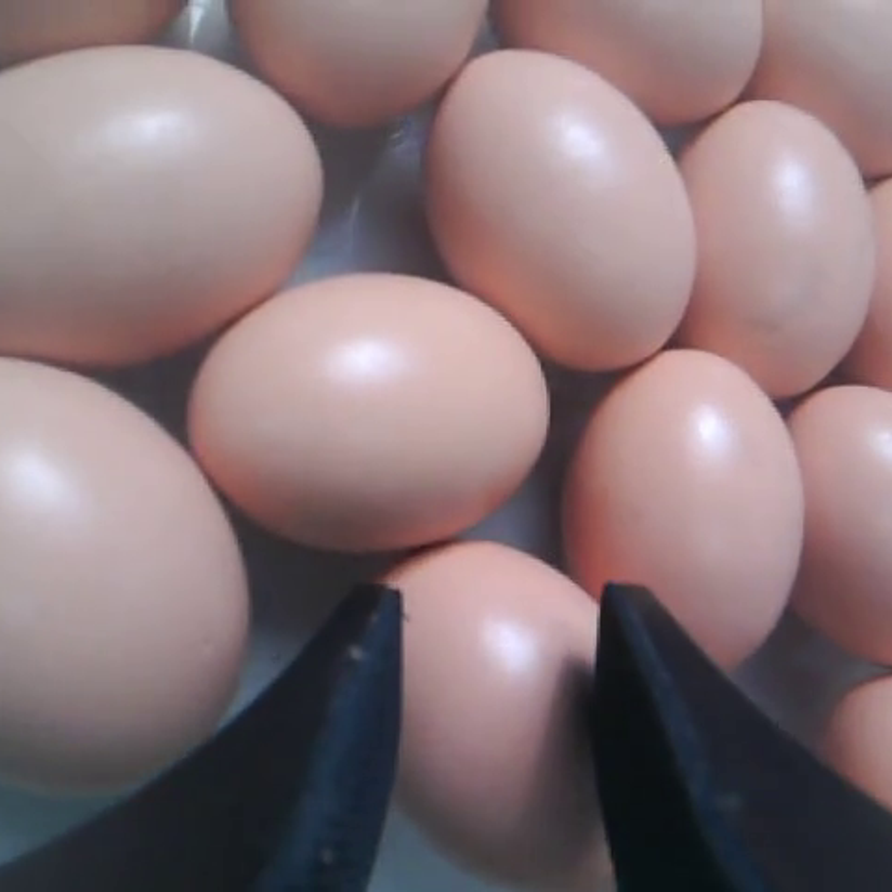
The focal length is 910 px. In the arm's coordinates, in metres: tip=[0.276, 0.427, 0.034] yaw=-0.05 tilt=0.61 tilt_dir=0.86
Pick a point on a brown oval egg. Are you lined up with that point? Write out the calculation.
Brown oval egg: at (558, 203)
Where the gripper would land, going straight down: (498, 649)
Gap right in the picture ~ 0.012 m
Gap up in the picture ~ 0.067 m
Picture right, in the arm's axes = (cos(yaw), sin(yaw)) = (cos(-0.05), sin(-0.05)) = (0.999, -0.050)
Picture up, in the arm's axes = (-sin(yaw), cos(yaw)) = (0.050, 0.999)
Move = gap right * picture right + gap up * picture up = 0.012 * (0.999, -0.050) + 0.067 * (0.050, 0.999) = (0.015, 0.066) m
Goal = tip + move = (0.276, 0.427) + (0.015, 0.066) = (0.291, 0.493) m
Distance to move = sqrt(0.015**2 + 0.066**2) = 0.068 m
Lined up (within 0.02 m)? 0.068 >= 0.02, so no
